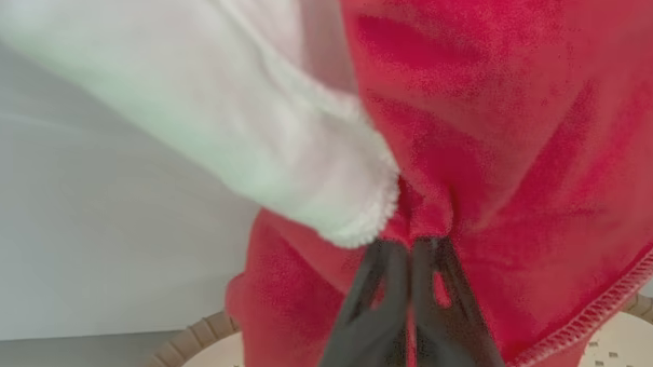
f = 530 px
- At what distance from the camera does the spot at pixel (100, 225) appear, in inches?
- ~9.4 in
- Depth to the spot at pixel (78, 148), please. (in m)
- ~0.191 m
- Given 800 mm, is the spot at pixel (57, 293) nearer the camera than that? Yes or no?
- Yes
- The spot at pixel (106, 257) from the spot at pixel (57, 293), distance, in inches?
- ~2.4 in
